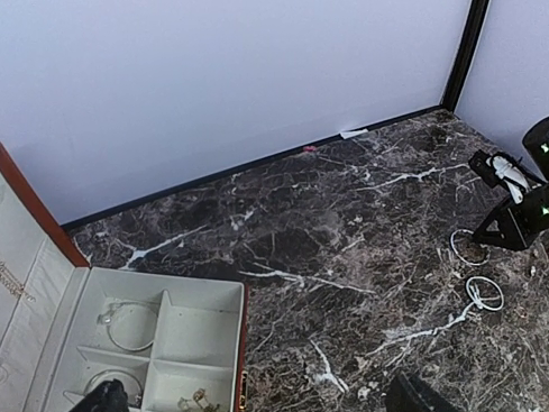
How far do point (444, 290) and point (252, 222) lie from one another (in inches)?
10.90

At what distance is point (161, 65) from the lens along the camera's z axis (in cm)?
45.3

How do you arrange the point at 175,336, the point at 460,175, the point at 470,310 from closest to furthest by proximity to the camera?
the point at 175,336 < the point at 470,310 < the point at 460,175

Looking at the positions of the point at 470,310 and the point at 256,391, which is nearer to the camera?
the point at 256,391

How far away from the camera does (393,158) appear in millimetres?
670

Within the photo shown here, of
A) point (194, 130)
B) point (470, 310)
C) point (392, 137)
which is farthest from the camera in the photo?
point (392, 137)

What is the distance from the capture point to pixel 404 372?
0.385m

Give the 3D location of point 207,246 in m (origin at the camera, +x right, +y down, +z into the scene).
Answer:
(-0.087, 0.052, 0.492)

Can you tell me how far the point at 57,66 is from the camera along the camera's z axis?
37.5 centimetres

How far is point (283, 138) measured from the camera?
661 mm

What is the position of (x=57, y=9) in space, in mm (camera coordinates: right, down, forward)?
(-233, -214, 334)

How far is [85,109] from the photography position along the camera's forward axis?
1.408 ft

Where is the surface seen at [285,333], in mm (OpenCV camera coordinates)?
(13, 142, 412)

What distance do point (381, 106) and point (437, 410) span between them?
0.757 meters

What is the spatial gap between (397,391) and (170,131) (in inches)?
19.44

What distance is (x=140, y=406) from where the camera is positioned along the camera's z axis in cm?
29.9

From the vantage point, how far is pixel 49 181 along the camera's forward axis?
0.456 meters

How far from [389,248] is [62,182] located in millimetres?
456

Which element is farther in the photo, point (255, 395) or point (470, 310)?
point (470, 310)

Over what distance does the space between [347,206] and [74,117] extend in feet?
1.313

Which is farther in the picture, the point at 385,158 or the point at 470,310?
the point at 385,158

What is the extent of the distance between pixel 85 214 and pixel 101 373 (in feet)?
0.851

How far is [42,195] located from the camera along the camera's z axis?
1.507 feet
